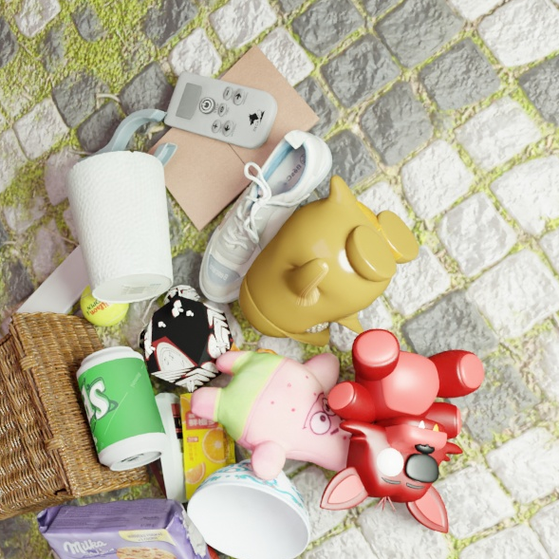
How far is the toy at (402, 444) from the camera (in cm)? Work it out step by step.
Endpoints: (382, 329), (340, 510)
True span ≈ 20.1 cm
Apparent span = √((382 − 340)² + (510 − 329)²) = 186 px
Focal length ≈ 870 px
Distance from the camera = focal length × true span / apparent span = 870 × 20.1 / 186 = 94.0 cm
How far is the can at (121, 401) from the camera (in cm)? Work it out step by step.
Endpoints: (104, 348), (137, 467)
True span ≈ 15.4 cm
Apparent span = √((137 − 104)² + (467 − 348)²) = 123 px
Distance from the camera = focal length × true span / apparent span = 870 × 15.4 / 123 = 108.9 cm
